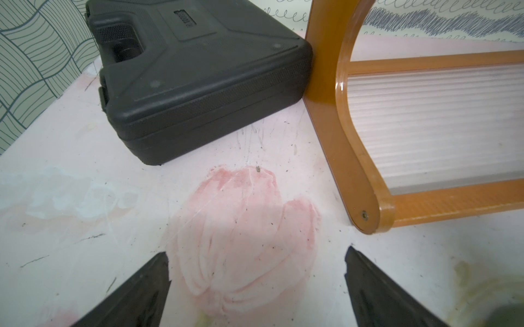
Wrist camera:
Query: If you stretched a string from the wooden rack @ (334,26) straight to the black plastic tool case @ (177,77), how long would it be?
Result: That's roughly 129 millimeters.
